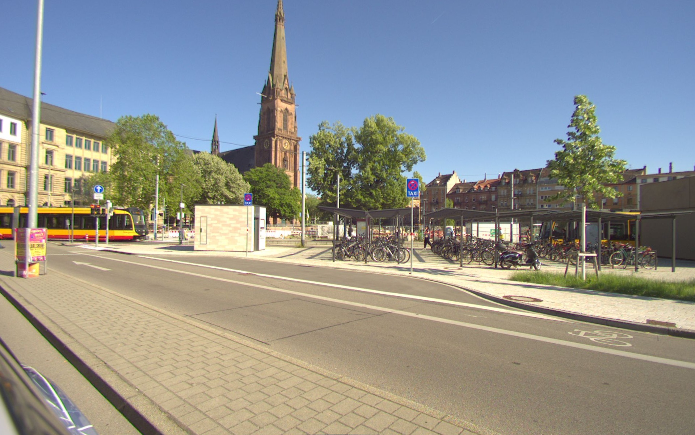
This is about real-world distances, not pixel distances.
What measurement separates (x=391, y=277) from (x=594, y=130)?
7.72m

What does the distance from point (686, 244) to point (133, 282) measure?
1073 inches

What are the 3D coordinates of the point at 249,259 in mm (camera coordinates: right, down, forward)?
(-4556, 2049, 17744)

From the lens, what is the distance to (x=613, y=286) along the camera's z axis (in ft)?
32.3

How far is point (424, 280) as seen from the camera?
10.9 meters

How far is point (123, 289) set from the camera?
8.47 m

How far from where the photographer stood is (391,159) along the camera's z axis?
60022 millimetres

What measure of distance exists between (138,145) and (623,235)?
6750 cm

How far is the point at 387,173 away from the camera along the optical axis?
58687mm

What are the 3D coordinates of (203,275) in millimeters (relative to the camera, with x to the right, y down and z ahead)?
(-4454, 1854, 11596)

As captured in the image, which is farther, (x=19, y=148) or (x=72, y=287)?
(x=19, y=148)

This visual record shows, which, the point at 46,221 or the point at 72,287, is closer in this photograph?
the point at 72,287

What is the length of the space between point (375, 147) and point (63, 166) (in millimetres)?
58164

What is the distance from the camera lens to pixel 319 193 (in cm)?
6394

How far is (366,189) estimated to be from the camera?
61494mm

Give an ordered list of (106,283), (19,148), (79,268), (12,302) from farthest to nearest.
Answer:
(19,148)
(79,268)
(106,283)
(12,302)

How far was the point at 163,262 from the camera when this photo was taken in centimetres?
1647

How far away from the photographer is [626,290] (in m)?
9.56

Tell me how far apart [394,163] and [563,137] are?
51453mm

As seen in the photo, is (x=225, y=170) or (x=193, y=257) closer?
(x=193, y=257)

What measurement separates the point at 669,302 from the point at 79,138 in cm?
8776

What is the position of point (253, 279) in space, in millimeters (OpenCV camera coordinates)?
(-2709, 1875, 11057)

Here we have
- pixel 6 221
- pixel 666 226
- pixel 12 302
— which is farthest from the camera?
pixel 6 221
